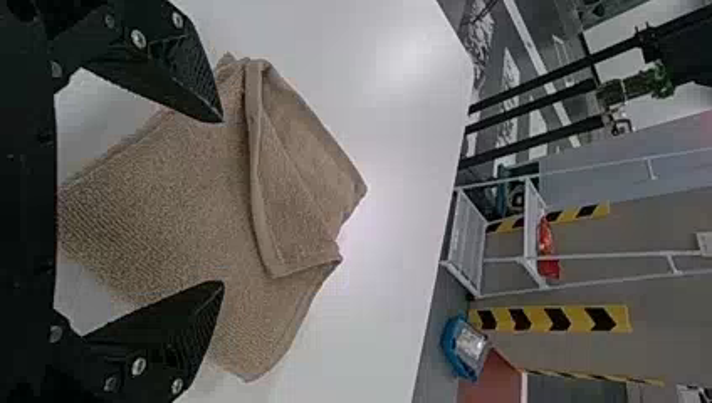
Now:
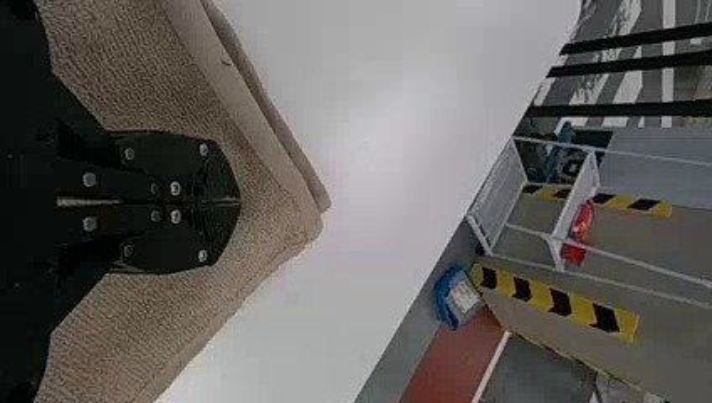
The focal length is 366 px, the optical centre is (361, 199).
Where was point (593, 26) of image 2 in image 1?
[488, 89]
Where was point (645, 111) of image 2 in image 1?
[555, 136]
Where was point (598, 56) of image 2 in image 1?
[502, 106]
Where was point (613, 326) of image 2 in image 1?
[610, 323]
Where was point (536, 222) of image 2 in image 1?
[507, 251]
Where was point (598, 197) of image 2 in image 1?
[549, 216]
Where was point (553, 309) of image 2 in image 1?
[553, 328]
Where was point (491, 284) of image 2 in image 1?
[491, 325]
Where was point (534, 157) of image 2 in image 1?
[486, 201]
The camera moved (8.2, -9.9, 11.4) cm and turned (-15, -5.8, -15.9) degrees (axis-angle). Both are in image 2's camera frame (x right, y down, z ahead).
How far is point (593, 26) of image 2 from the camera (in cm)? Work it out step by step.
Same point in image 1: (488, 89)
Lens distortion: small
Without the rotation = (488, 89) rotated by (15, 5.8, 15.9) degrees = (593, 19)
Disparity in y = 19 - 26 = -7 px, too small to triangulate
Depth by eye ~ 280.4 cm
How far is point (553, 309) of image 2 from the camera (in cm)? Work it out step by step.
Same point in image 1: (553, 328)
Lens distortion: small
Without the rotation = (553, 328) rotated by (15, 5.8, 15.9) degrees = (556, 283)
Disparity in y = 283 - 309 = -26 px
Pixels from centre = 283 - 199 = 84 px
Depth = (focal length * move down - pixels from centre * move ahead) / disparity = (366 * (-9.9) - 84 * 11.4) / (-26) = (-3623.4 - 957.6) / (-26) = -4581 / (-26) = 176.2 cm
